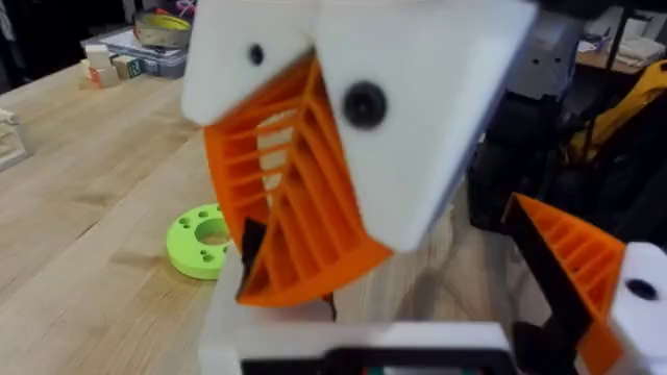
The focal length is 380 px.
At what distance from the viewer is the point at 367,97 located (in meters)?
0.10

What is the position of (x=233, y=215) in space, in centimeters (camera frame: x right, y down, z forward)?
(-3.8, 0.9, 15.1)

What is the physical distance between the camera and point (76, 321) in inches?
11.65

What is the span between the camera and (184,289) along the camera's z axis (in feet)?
1.08

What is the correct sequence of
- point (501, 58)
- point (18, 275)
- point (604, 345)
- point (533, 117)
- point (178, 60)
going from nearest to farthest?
point (501, 58) < point (604, 345) < point (18, 275) < point (533, 117) < point (178, 60)

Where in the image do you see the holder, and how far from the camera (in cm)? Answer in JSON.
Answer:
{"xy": [240, 339], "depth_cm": 10.8}

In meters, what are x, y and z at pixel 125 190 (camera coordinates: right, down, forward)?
(-0.230, -0.001, 0.425)

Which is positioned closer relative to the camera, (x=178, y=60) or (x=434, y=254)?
(x=434, y=254)

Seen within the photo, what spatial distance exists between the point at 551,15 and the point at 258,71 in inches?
3.23

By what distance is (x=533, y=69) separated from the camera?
0.38m

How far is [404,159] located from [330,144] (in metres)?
0.03

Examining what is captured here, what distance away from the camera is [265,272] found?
13.4 cm

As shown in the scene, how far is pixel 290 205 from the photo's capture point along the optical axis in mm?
126

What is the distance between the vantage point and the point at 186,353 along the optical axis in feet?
0.93

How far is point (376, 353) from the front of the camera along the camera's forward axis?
81 millimetres

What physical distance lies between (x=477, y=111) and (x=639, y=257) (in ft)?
0.49

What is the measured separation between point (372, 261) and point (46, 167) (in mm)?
483

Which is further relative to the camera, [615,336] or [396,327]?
[615,336]
